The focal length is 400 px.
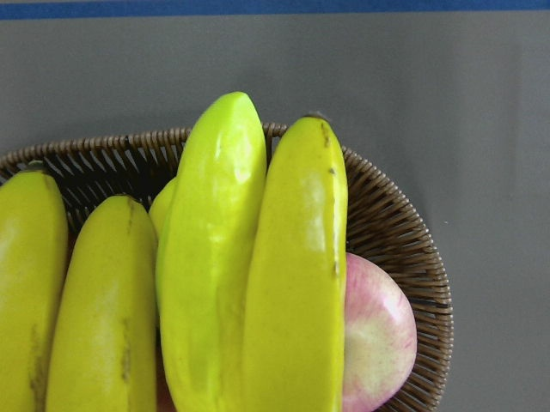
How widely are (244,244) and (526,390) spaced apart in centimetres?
23.9

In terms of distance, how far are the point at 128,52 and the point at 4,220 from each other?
13.4 cm

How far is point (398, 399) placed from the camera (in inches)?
9.07

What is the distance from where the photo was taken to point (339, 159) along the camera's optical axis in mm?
174

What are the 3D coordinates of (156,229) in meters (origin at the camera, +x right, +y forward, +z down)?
(-0.061, 0.204, 0.013)

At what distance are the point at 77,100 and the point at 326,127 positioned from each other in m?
0.170

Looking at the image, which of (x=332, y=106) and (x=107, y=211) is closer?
(x=107, y=211)

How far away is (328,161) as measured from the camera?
0.168 meters

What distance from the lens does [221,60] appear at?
0.252 metres

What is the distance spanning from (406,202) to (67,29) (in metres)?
0.233

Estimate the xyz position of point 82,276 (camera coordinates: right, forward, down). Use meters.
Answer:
(-0.082, 0.169, 0.031)

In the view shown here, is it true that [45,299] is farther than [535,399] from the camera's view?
No

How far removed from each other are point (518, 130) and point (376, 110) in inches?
3.67

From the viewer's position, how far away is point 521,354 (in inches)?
10.50

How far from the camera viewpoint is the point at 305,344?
0.484 feet

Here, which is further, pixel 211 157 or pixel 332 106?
pixel 332 106

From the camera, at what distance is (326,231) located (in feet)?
0.510

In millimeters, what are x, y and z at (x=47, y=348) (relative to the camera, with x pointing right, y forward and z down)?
(-91, 159, 58)

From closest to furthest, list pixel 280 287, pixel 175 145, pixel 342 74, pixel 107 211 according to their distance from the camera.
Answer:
pixel 280 287, pixel 107 211, pixel 175 145, pixel 342 74

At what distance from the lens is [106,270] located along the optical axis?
0.553ft

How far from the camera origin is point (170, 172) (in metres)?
0.233

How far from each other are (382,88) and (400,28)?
3.9 centimetres

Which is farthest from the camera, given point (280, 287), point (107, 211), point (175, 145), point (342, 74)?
point (342, 74)
